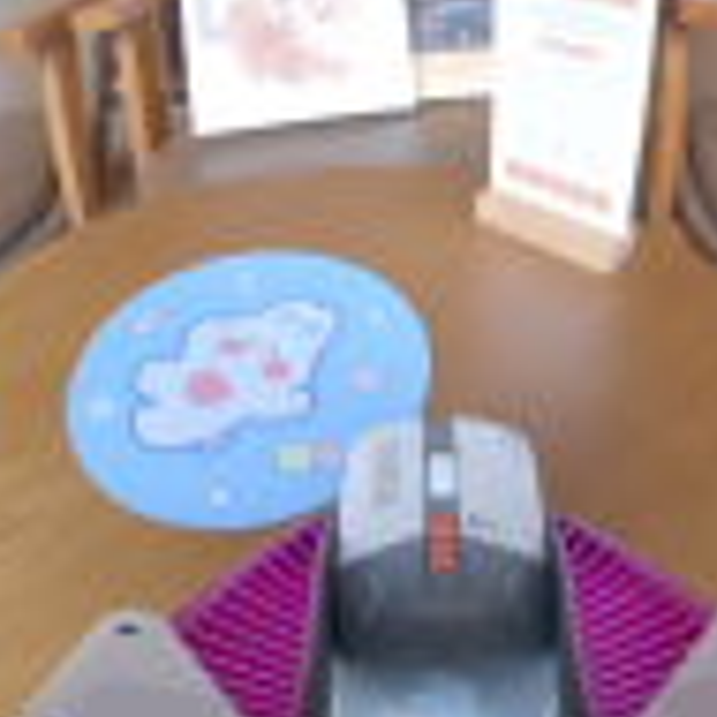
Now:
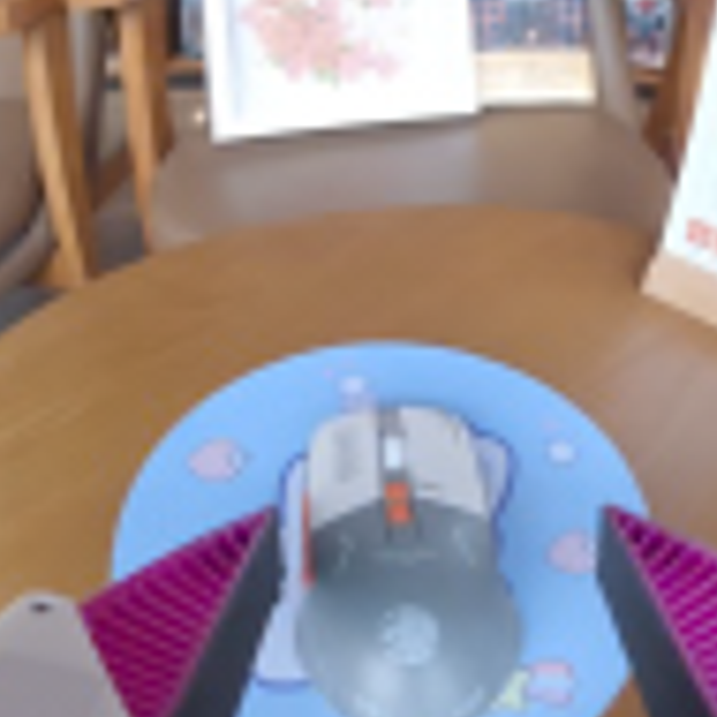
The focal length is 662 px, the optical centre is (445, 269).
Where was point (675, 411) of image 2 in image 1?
[475, 295]
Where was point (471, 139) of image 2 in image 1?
[412, 128]
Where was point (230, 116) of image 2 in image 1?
[208, 116]
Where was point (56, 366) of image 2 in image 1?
[53, 277]
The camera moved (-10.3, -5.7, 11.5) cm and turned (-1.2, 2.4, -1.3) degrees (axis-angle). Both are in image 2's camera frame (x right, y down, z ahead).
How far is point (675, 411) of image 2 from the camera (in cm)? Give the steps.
In image 1: (475, 295)
Lens distortion: too large to triangulate
Depth by eye ≈ 28.1 cm
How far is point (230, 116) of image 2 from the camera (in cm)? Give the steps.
In image 1: (208, 116)
Lens distortion: too large to triangulate
Depth by eye ≈ 63.5 cm
